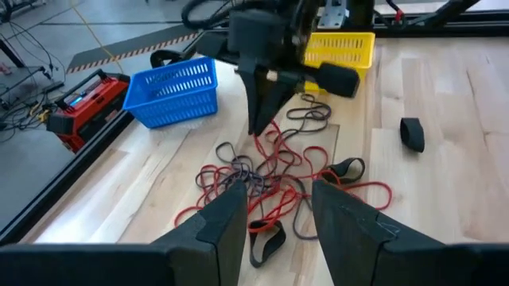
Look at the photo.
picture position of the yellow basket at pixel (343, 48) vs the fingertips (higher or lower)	higher
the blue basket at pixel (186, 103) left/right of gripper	left
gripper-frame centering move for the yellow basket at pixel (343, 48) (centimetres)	14.8 to the right and 6.1 up
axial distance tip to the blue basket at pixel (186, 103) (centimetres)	31.0
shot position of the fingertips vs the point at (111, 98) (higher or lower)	lower
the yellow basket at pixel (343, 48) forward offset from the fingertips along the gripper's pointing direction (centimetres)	40.7
